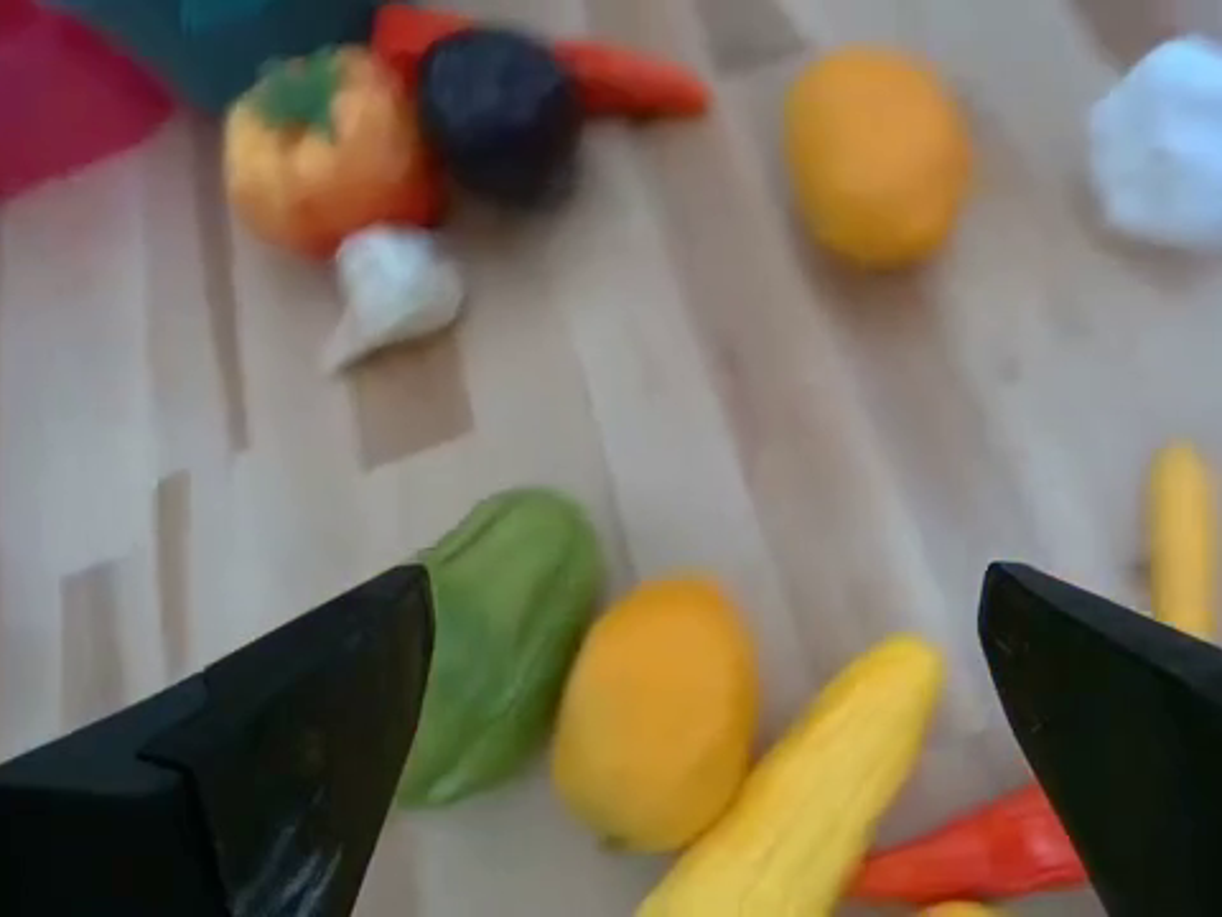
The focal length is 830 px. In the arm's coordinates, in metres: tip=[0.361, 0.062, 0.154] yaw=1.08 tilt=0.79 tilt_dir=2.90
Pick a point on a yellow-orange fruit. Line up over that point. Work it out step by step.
Yellow-orange fruit: pixel (655, 709)
Spot straight below the gripper: (789, 720)
Offset right in the picture ≈ -0.031 m
Offset up in the picture ≈ -0.001 m
Picture right, in the arm's axes = (cos(yaw), sin(yaw)) = (cos(1.08), sin(1.08)) = (0.471, 0.882)
Picture up, in the arm's axes = (-sin(yaw), cos(yaw)) = (-0.882, 0.471)
Move = offset right × picture right + offset up × picture up = -0.031 × (0.471, 0.882) + (-0.001) × (-0.882, 0.471) = (-0.014, -0.028) m
Goal = tip + move = (0.361, 0.062) + (-0.014, -0.028) = (0.347, 0.034) m
Distance to move = √((-0.014)² + (-0.028)²) = 0.031 m
Already lined up (within 0.02 m)? 0.031 ≥ 0.02, so no
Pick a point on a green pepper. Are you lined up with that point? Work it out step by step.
Green pepper: pixel (495, 635)
Spot straight below the gripper: (789, 720)
Offset right in the picture ≈ -0.076 m
Offset up in the picture ≈ 0.019 m
Picture right, in the arm's axes = (cos(yaw), sin(yaw)) = (cos(1.08), sin(1.08)) = (0.471, 0.882)
Picture up, in the arm's axes = (-sin(yaw), cos(yaw)) = (-0.882, 0.471)
Move = offset right × picture right + offset up × picture up = -0.076 × (0.471, 0.882) + 0.019 × (-0.882, 0.471) = (-0.053, -0.058) m
Goal = tip + move = (0.361, 0.062) + (-0.053, -0.058) = (0.308, 0.004) m
Distance to move = √((-0.053)² + (-0.058)²) = 0.079 m
Lined up (within 0.02 m)? 0.079 ≥ 0.02, so no
